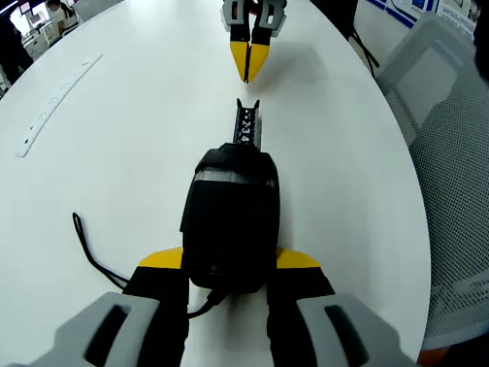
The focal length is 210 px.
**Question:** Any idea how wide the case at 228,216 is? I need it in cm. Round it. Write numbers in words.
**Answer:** Four centimetres

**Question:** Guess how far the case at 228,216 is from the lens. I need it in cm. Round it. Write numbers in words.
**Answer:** Nine centimetres

